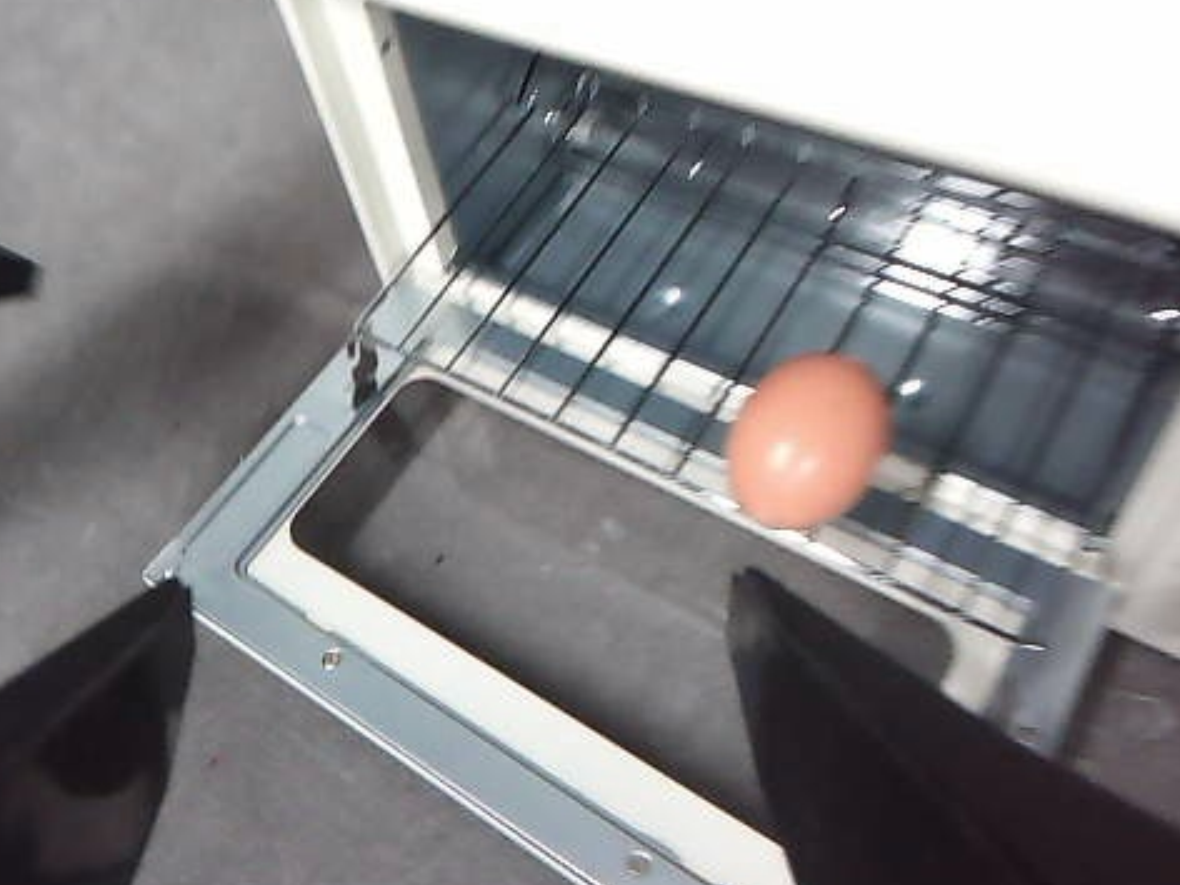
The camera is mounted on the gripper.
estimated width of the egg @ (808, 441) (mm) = 43
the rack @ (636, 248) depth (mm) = 495
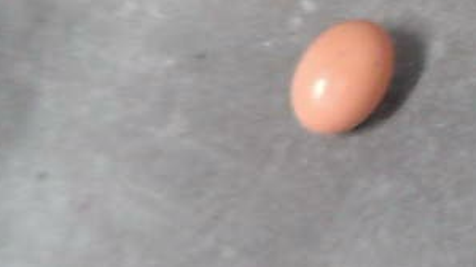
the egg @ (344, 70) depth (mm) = 326
